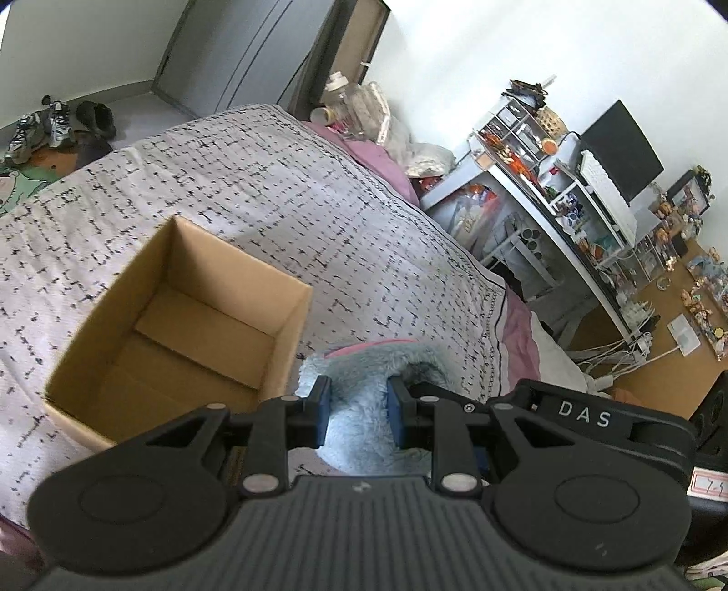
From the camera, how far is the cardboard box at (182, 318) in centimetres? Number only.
31.2
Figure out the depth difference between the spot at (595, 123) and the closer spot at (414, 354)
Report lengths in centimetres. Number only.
71.7
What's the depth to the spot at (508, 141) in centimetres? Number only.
93.7
